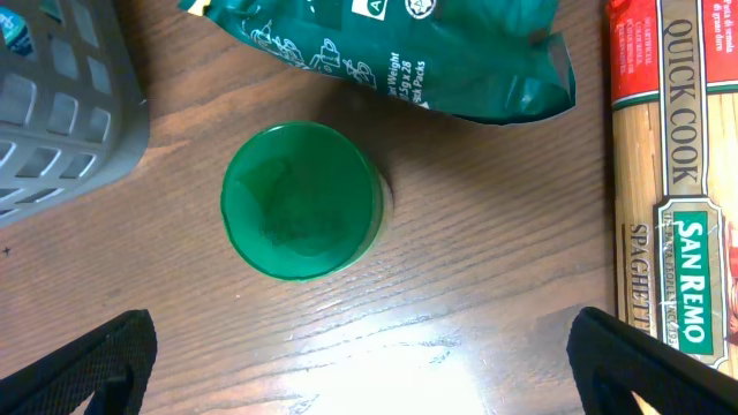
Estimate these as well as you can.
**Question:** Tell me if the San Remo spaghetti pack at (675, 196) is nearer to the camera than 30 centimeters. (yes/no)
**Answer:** Yes.

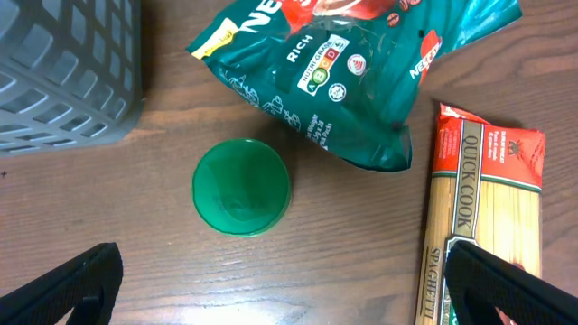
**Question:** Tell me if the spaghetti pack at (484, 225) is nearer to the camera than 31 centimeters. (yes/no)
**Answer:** Yes.

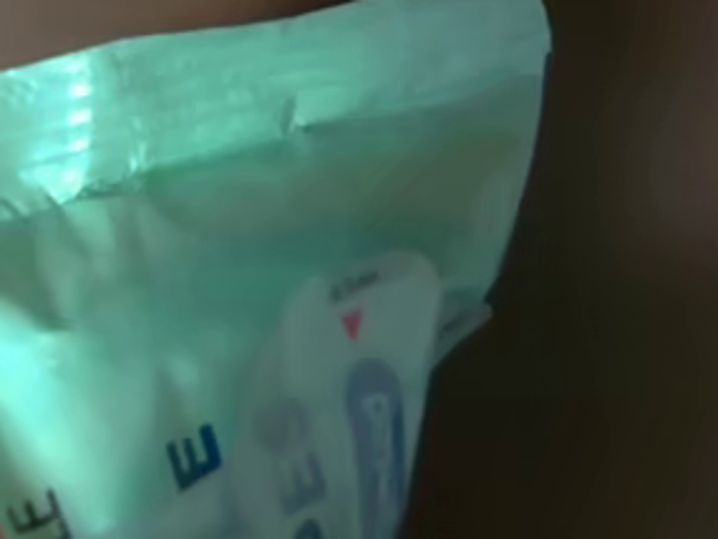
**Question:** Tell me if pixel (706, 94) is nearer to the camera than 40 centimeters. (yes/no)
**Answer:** Yes.

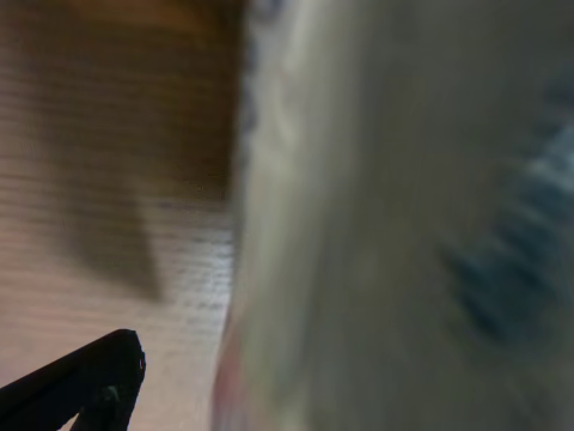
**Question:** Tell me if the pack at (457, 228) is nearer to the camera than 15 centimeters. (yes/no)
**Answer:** Yes.

